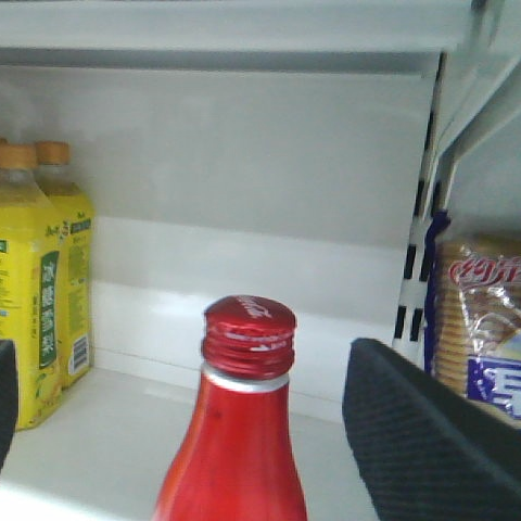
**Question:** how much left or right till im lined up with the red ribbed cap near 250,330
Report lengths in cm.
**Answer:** 2cm to the right

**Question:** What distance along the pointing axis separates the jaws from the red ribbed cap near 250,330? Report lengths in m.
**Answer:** Around 0.03m

